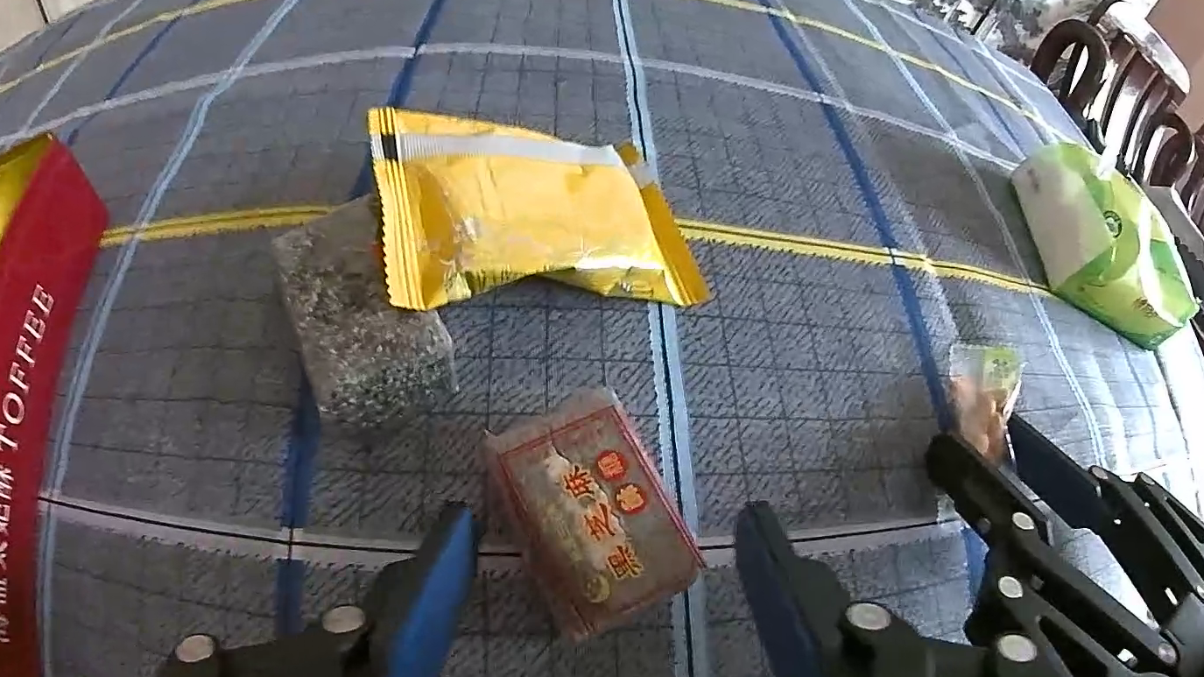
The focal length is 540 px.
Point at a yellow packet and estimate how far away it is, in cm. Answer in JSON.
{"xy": [525, 217], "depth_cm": 14.4}
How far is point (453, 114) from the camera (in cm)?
19.3
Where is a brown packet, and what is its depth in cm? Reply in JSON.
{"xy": [591, 515], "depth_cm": 11.4}
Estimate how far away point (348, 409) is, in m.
0.117
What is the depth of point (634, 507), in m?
0.117
